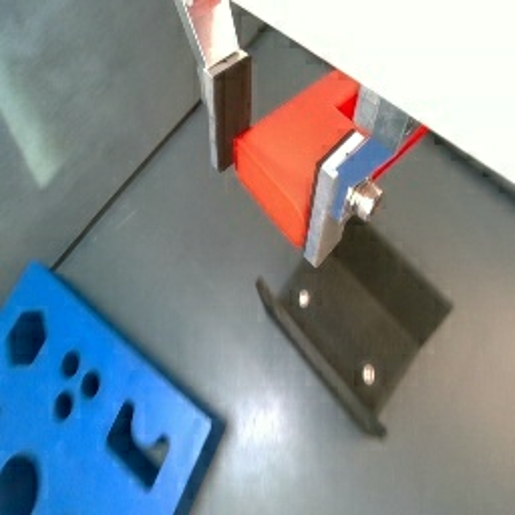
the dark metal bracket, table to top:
6.5 centimetres.
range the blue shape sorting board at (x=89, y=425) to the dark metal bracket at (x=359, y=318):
24.6 centimetres.
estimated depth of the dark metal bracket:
29.1 centimetres.
